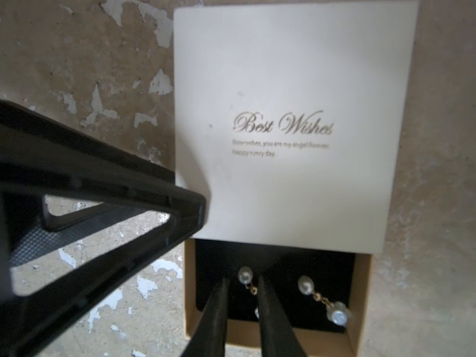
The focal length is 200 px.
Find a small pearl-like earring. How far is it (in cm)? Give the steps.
Location: (338, 314)
Opposite edges: (297, 282), (347, 320)
Size in the image = √((347 - 297)² + (320 - 282)²) = 63 px
Physical size ≈ 3.0 cm
Depth = focal length × physical size / size in the image = 200 × 3.0 / 63 = 9.5 cm
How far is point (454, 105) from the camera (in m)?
0.105
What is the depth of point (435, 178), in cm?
11.1
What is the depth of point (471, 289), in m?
0.117
